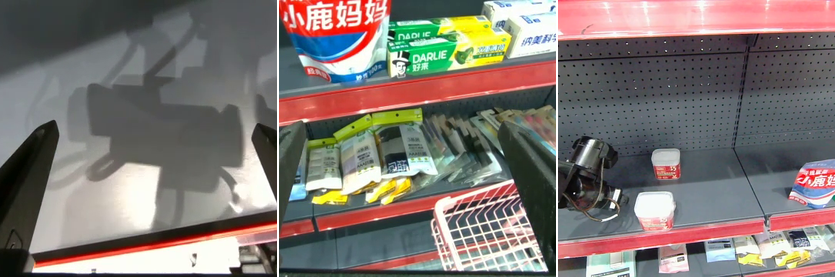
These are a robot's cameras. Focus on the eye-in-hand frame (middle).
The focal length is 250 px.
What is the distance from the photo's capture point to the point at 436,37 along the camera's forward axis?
14.29 inches

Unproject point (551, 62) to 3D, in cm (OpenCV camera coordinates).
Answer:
(20.6, -11.8, 42.5)

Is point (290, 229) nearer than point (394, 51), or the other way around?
point (394, 51)

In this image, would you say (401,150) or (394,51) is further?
(401,150)

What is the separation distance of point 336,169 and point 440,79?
424mm

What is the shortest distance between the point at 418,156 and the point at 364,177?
14.6 centimetres

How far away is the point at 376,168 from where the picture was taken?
62.9cm

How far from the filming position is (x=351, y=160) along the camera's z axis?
0.67 m

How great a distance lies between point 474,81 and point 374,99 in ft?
0.50

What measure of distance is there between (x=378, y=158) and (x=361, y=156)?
0.05 meters

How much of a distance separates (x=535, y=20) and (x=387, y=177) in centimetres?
42.4

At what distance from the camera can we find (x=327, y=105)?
34.5 centimetres

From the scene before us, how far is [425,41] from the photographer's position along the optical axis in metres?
0.36

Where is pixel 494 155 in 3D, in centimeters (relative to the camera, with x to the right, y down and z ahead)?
(21.2, 4.7, 74.9)

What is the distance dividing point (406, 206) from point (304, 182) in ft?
0.90

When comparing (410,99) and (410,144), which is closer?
(410,99)

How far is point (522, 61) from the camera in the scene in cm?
41.2

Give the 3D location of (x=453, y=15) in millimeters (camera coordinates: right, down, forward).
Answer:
(68, -240, 506)

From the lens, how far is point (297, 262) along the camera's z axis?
876 mm

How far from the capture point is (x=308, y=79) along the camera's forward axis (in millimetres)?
354

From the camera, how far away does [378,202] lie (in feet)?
2.13
